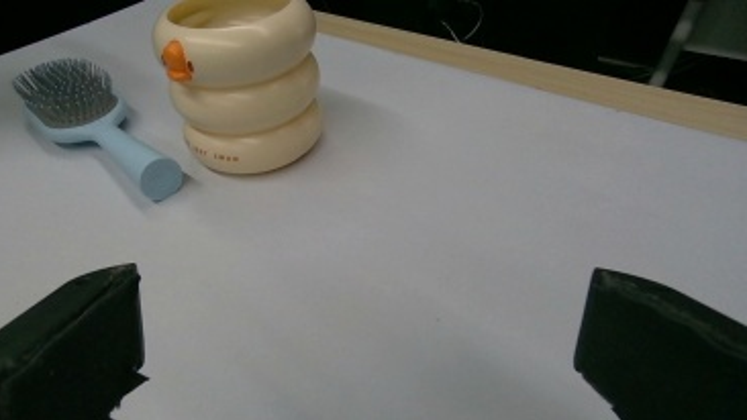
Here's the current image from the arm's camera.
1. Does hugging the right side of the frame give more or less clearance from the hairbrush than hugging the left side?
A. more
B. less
A
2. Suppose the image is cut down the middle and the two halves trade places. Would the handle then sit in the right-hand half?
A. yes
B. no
A
